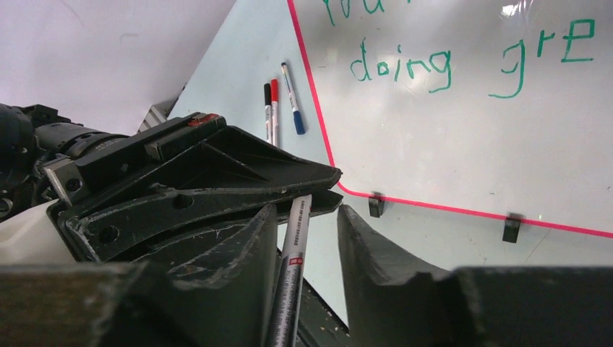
Prompt: If the image were flipped left-to-right, on which side of the marker at 298,124 would the green writing at 569,37 be, left or right?
(a) right
(b) left
Response: (b)

Prompt: If the picture were rotated 270 degrees clockwise, would the marker at 298,124 appear below or above the green writing at 569,37?
(a) above
(b) below
Response: (b)

Prompt: If a horizontal line swept down the image from its top edge, which would it touch first, the green writing at 569,37 or the marker at 298,124?
(a) the marker
(b) the green writing
Response: (b)

